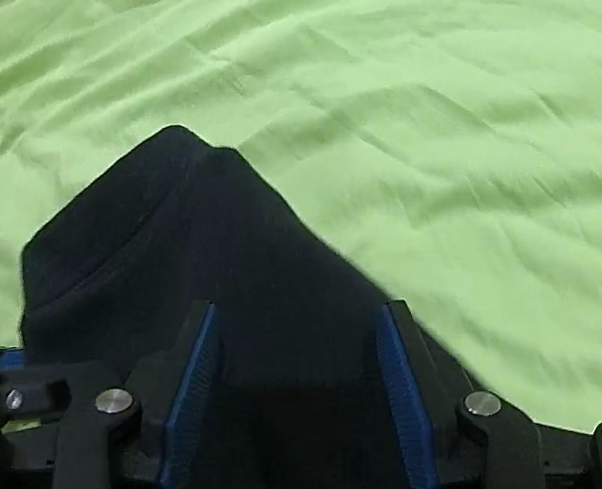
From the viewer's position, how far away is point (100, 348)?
167 millimetres

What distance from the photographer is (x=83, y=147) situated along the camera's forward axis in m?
0.27

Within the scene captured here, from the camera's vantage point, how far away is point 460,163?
0.18 metres

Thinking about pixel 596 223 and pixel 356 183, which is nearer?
pixel 596 223

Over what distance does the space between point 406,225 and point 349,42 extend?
0.10m

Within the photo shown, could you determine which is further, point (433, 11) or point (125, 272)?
point (433, 11)

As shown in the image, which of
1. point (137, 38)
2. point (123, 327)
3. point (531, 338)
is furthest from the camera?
point (137, 38)

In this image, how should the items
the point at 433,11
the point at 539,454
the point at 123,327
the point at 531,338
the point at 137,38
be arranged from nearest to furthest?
the point at 539,454, the point at 531,338, the point at 123,327, the point at 433,11, the point at 137,38

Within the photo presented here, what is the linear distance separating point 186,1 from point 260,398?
11.02 inches

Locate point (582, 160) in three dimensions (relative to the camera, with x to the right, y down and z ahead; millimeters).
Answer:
(106, -29, 157)

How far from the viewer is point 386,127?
19.5 centimetres

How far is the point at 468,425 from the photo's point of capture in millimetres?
76

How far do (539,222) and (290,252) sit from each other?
0.09 meters

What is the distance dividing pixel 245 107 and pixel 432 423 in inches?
7.25

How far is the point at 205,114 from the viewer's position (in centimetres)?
24.0

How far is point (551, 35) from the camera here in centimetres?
18.5

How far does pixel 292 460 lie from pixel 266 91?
165 millimetres

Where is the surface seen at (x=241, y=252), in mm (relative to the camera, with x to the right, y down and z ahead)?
(-20, 3, 162)

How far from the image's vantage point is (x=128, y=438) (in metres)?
0.08

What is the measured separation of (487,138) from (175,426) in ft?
0.51

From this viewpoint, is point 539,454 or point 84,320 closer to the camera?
point 539,454

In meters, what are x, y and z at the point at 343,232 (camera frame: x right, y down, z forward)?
(0.016, -0.004, 0.183)

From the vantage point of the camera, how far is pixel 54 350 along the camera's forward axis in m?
0.17
